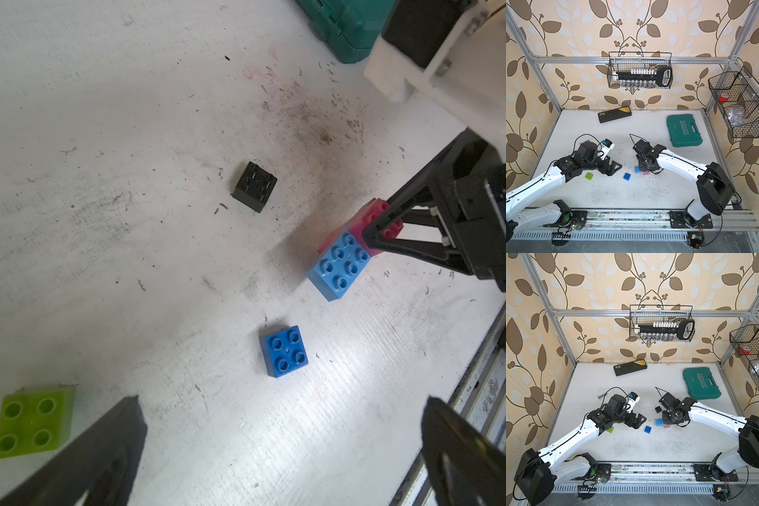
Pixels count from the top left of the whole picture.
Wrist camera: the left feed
the lime green brick at (32, 420) lateral displacement from the gripper axis = Left by 5.9 inches
the lime green brick at (32, 420) offset from the gripper tips along pointing direction = 1.8 inches
claw tip to the dark blue brick at (284, 350) distance = 5.5 inches
Vertical direction from the tool axis to the lime green brick at (32, 420) in wrist view = Down
